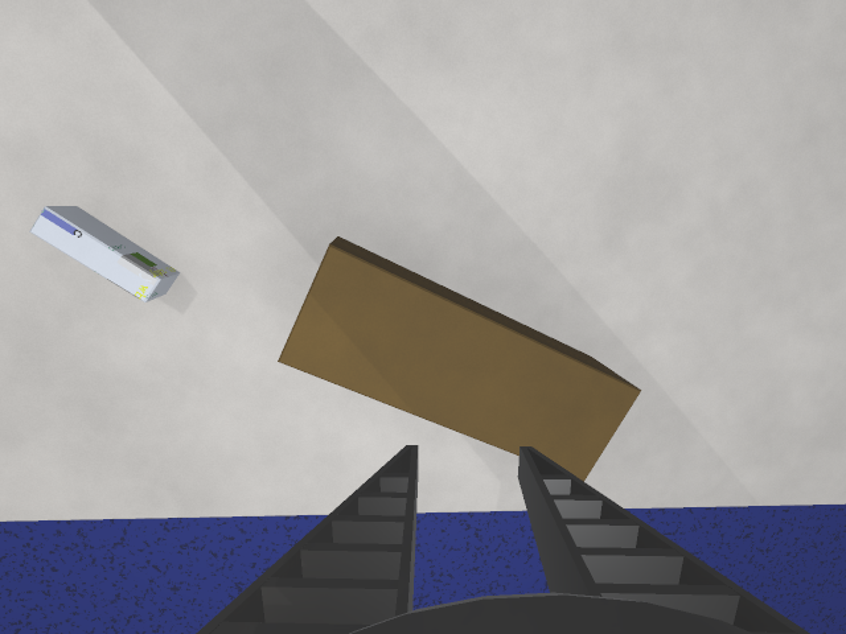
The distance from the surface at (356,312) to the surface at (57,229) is 0.131 meters.
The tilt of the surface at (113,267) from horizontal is 0°.
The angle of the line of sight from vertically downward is 16°.
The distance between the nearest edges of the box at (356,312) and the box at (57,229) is 0.062 meters.
